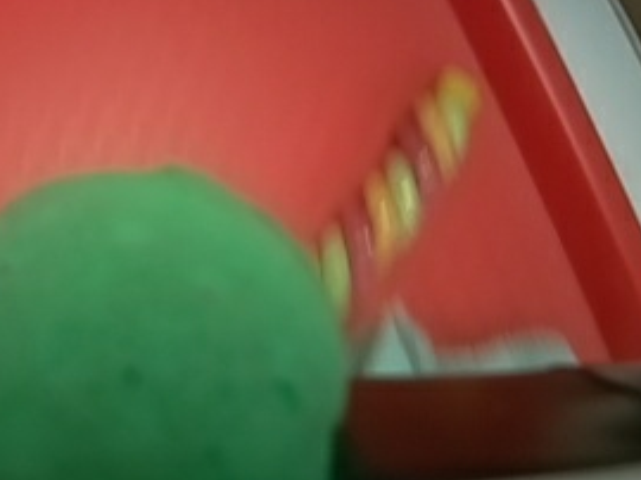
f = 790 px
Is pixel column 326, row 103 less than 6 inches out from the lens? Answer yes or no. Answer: no
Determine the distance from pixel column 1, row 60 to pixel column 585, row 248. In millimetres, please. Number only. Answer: 198
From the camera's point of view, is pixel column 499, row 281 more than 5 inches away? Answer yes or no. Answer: yes
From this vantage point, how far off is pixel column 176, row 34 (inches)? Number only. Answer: 9.7
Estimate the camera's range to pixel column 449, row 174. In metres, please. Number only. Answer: 0.269
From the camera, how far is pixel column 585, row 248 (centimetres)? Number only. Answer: 27.7
